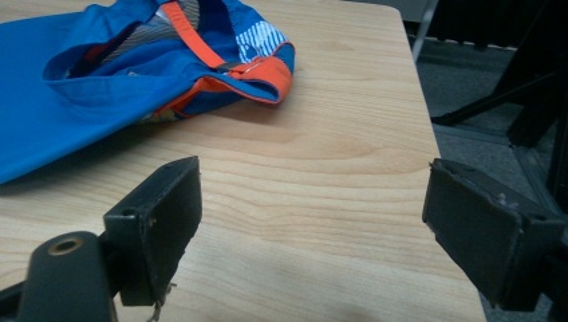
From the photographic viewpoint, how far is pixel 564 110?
3.102ft

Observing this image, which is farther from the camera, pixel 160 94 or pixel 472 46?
pixel 472 46

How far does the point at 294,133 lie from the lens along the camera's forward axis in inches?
7.95

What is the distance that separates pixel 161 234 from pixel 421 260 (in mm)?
119

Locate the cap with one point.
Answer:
(126, 74)

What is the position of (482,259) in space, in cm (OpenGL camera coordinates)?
(4.9, -2.4, -7.1)

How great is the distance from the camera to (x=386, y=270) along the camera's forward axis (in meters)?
0.132

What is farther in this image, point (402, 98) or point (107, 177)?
point (402, 98)

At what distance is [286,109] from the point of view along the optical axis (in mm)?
223

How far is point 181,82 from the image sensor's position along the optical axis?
0.175 metres

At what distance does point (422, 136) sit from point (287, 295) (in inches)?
5.80

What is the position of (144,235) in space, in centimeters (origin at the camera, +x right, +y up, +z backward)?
(-3.0, -1.6, -6.4)

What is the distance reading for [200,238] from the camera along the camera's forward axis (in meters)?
0.139

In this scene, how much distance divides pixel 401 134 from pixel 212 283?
0.157m

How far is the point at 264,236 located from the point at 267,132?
82 millimetres

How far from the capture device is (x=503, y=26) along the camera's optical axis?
175.2 cm

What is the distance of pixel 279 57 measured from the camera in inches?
8.75

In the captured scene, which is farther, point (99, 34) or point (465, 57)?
point (465, 57)
